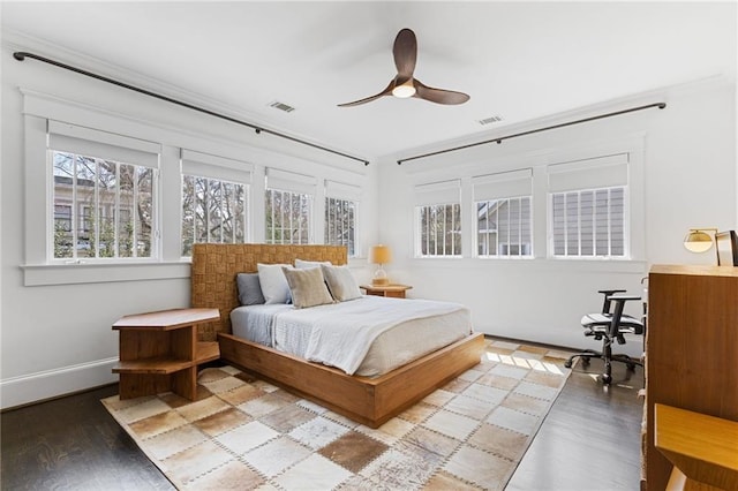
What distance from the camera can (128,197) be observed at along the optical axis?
126 inches

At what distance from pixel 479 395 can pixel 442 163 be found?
3.47m

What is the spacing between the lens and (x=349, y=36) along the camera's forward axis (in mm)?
2555

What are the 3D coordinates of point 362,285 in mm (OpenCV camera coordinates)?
(-101, 637, 5477)

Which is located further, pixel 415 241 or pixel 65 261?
pixel 415 241

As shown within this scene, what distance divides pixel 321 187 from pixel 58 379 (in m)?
3.45

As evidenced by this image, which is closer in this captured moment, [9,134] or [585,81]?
[9,134]

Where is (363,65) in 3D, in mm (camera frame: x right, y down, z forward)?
(-45, -1555, 2949)

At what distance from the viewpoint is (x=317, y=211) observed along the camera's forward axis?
4926 mm

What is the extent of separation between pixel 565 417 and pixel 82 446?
3088 mm

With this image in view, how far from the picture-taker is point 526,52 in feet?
8.99

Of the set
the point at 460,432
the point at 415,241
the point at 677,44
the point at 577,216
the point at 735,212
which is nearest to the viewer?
the point at 460,432

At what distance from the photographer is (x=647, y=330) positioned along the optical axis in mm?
1011

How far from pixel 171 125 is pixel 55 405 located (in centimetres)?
257

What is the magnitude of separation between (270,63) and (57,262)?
2386mm

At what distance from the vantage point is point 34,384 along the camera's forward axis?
259 centimetres

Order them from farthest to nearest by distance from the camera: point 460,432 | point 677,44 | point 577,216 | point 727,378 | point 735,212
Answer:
point 577,216 > point 735,212 > point 677,44 > point 460,432 > point 727,378

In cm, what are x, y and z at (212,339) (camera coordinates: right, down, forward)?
(-162, 98, 355)

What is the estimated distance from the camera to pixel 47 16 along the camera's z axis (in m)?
2.35

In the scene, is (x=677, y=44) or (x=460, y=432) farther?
(x=677, y=44)

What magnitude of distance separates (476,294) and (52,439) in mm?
4401

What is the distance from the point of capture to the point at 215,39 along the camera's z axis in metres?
2.60

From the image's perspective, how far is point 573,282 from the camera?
400 cm
